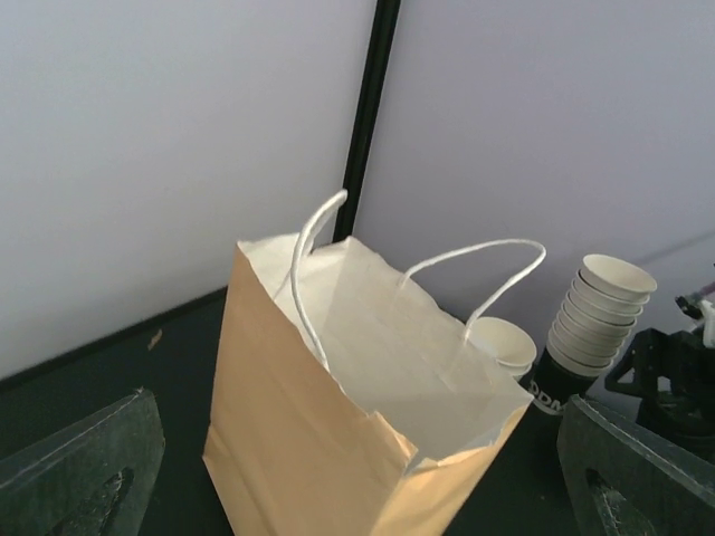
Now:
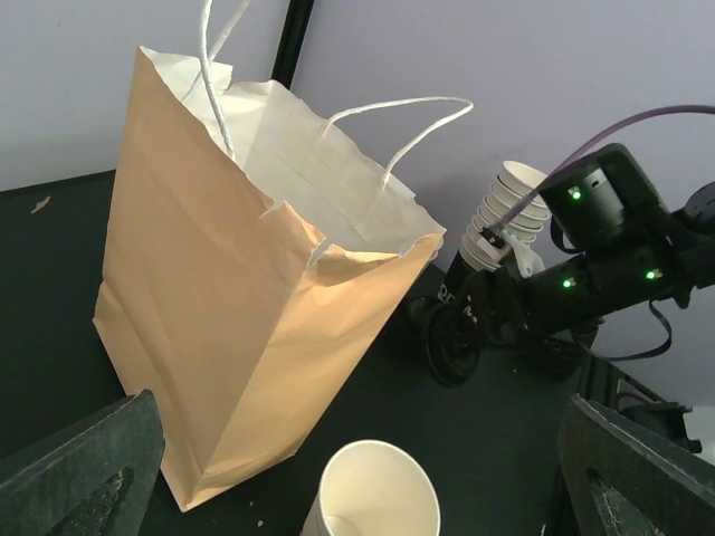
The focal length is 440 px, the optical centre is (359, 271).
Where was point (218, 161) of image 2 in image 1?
[312, 363]
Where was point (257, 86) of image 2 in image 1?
[335, 245]
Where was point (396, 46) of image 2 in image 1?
[458, 145]
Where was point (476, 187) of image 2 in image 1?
[557, 272]
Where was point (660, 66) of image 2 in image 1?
out of view
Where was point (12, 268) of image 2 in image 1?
hidden
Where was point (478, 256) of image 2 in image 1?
[568, 355]
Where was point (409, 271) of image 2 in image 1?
[500, 440]
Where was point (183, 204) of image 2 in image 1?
[282, 385]
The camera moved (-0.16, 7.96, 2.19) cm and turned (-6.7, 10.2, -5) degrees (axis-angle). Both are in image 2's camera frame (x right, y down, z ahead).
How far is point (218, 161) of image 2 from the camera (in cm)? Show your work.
In image 1: (312, 363)
Lens distortion: small
Without the rotation = (312, 363) rotated by (6.7, -10.2, 5) degrees = (226, 305)
Parallax in y = 305 − 161 = 144 px
Pixels from centre = 305 − 271 = 34 px
Depth = (focal length × move down − pixels from centre × move ahead) ÷ parallax = (440 × 7.96 − 34 × 2.19) ÷ 144 = (3502.4 − 74.46) ÷ 144 = 3427.94 ÷ 144 = 23.8 cm
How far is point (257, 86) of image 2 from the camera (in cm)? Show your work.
In image 1: (335, 245)
Lens distortion: small
Without the rotation = (335, 245) rotated by (6.7, -10.2, 5) degrees = (259, 186)
Parallax in y = 186 − 86 = 100 px
Pixels from centre = 186 − 271 = -85 px
Depth = (focal length × move down − pixels from centre × move ahead) ÷ parallax = (440 × 7.96 − (-85) × 2.19) ÷ 100 = (3502.4 − (-186.15)) ÷ 100 = 3688.55 ÷ 100 = 36.9 cm
